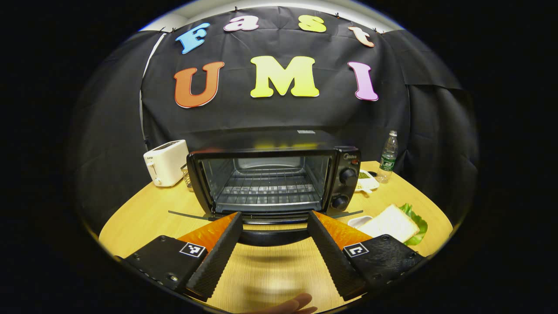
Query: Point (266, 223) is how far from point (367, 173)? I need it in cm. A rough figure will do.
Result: 41
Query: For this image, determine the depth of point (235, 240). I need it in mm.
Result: 111
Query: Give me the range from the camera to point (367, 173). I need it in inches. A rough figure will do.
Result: 17
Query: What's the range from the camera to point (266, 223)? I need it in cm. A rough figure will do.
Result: 27
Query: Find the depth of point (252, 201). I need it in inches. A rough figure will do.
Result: 12
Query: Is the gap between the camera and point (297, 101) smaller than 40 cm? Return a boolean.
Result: False
